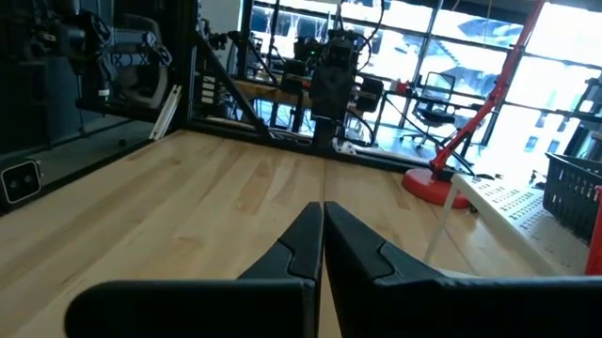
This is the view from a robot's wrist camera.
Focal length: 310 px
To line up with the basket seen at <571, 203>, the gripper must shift right.
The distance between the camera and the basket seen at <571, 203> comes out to 25.7 cm.
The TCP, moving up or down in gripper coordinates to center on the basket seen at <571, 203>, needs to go 6.3 cm down.
